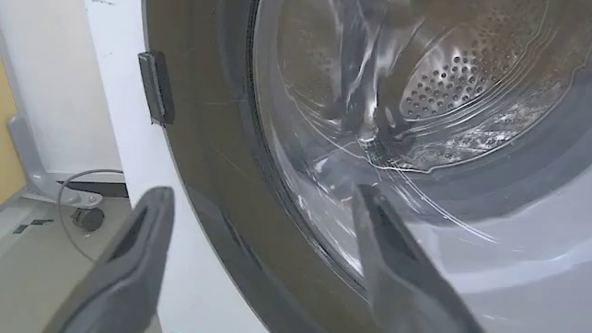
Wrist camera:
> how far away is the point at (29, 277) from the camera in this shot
87.7 cm
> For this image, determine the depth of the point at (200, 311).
52.2 cm
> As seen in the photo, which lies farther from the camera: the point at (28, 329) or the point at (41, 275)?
the point at (41, 275)
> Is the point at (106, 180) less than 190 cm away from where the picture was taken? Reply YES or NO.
YES
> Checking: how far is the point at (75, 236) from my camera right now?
98.8 cm
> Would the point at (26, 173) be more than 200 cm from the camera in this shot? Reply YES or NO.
NO
